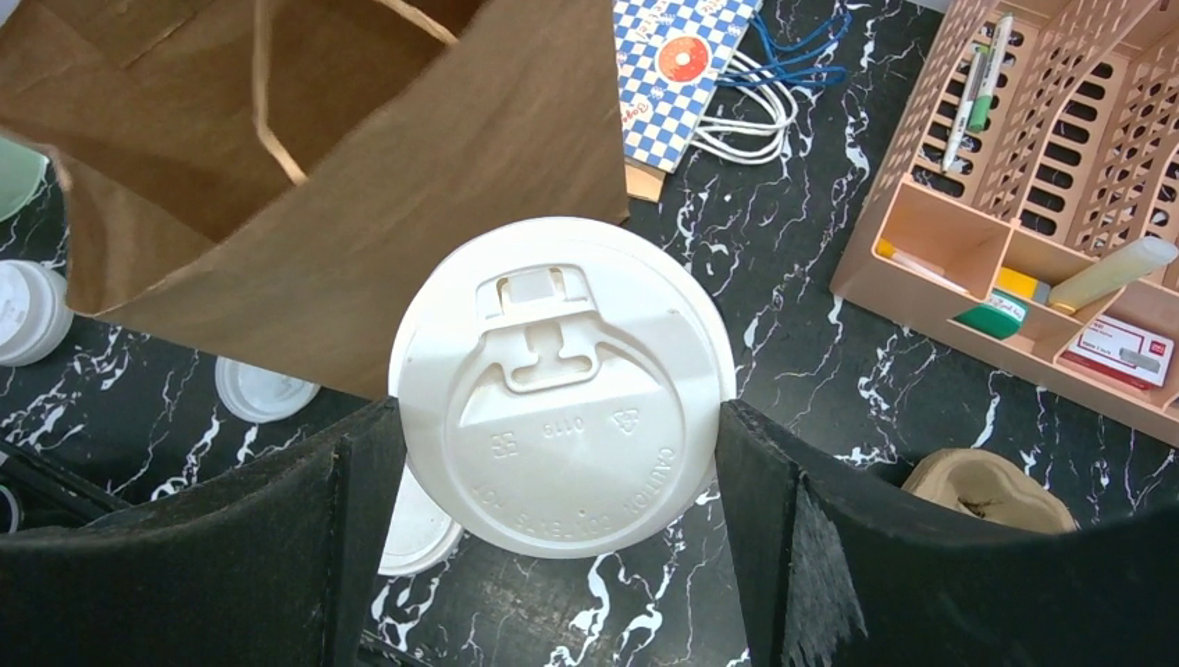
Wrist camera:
Could you tell me whether the round white plastic sip lid near (562, 381) would fit into a gap 10cm wide? Yes or no?
Yes
So how far away from us is the brown paper bag near (448, 139) in this picture?
Its depth is about 25.1cm.
How far is the round white plastic sip lid near (562, 381) from where the picture was taken?
About 13.9cm from the camera.
